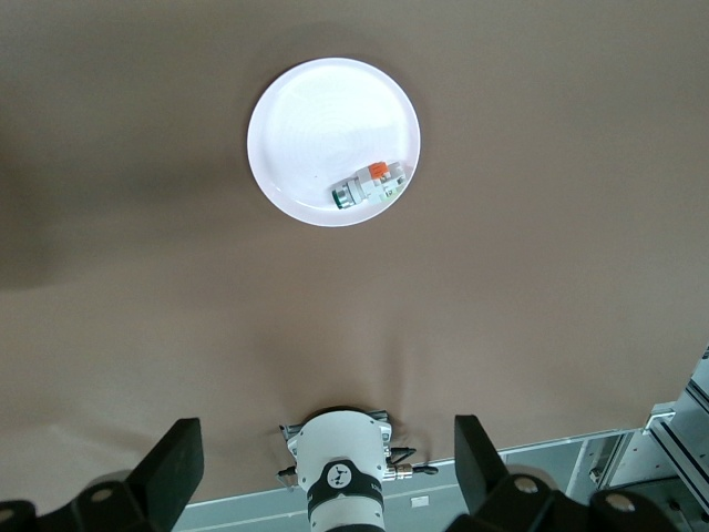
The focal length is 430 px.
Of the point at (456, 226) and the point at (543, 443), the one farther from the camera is the point at (543, 443).
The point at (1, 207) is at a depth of 46.8 cm.
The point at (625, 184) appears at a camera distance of 54.3 cm.
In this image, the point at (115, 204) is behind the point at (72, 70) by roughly 8.0 cm.
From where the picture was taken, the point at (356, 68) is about 42.2 cm away.
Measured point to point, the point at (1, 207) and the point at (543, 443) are 98.3 cm apart.
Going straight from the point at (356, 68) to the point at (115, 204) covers 30.6 cm.
